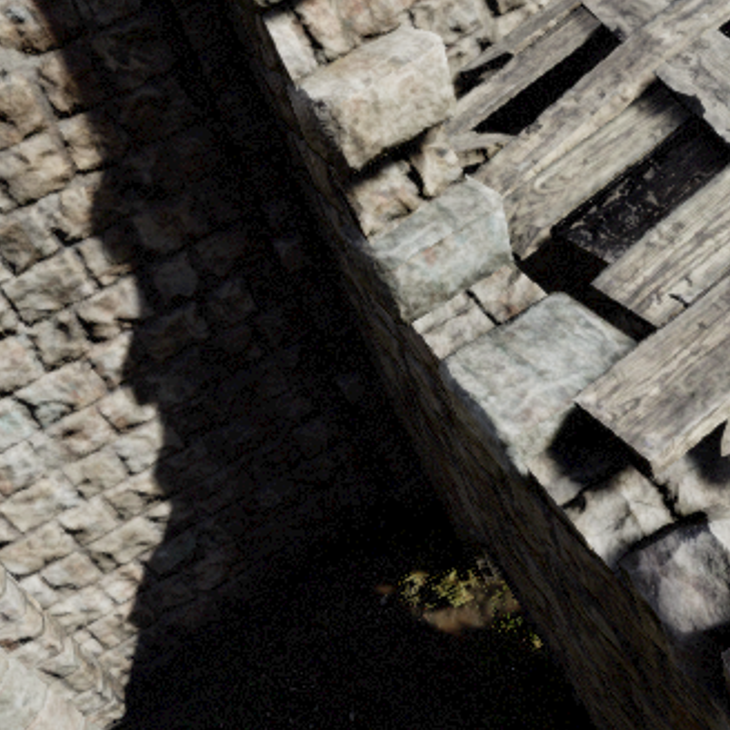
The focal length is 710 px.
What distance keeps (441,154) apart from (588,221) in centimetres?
94

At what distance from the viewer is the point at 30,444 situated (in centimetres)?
626

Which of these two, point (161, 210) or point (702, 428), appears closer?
point (702, 428)

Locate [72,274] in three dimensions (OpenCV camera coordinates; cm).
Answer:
(-242, -74, 560)

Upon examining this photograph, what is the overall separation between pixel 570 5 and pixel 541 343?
3647 millimetres

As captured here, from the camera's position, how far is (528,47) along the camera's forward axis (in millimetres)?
5841

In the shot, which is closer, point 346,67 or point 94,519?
point 346,67

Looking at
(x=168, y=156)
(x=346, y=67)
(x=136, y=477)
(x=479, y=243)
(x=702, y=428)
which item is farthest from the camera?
(x=136, y=477)

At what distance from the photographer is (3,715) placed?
6973 mm

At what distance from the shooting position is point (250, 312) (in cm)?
651

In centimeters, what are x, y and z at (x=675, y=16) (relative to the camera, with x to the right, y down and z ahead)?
(216, -245, 492)

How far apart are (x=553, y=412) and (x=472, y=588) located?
4605mm

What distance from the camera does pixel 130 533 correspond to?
7.26 meters

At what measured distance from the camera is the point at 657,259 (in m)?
3.86

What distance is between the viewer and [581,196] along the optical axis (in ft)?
14.4

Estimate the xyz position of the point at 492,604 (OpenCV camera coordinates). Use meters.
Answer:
(1.17, 2.21, 7.55)

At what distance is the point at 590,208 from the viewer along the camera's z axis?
4.34 metres

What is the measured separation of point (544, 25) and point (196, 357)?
422 centimetres

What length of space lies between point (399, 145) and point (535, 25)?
2948 mm

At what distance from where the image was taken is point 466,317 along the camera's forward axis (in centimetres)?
426

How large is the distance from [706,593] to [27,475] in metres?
5.50

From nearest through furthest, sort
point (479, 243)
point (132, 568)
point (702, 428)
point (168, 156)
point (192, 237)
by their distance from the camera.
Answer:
point (702, 428), point (479, 243), point (168, 156), point (192, 237), point (132, 568)

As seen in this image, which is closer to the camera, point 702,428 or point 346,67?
point 702,428
